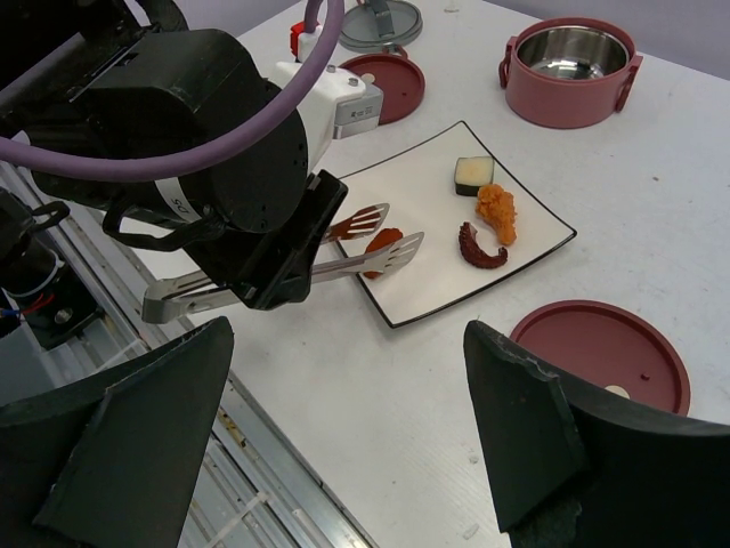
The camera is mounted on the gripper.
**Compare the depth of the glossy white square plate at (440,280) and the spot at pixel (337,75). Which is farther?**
glossy white square plate at (440,280)

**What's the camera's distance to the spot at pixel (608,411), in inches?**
2.9

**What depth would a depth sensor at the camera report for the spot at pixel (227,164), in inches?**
6.2

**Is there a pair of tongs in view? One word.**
Yes

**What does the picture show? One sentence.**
A robot arm uses metal tongs to handle food on a white plate, with a reddish pot and round lids nearby on a white table.

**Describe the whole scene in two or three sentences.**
A black robot arm holds metal tongs around a reddish-orange piece of food on a white plate with a dark rim. Other food items sit on the plate, including a curled dark red piece that looks like a tentacle. Around it on the white table are a pinkish-red pot with a metal interior and round dark red lids, and dark gripper fingers show at the bottom of the view.

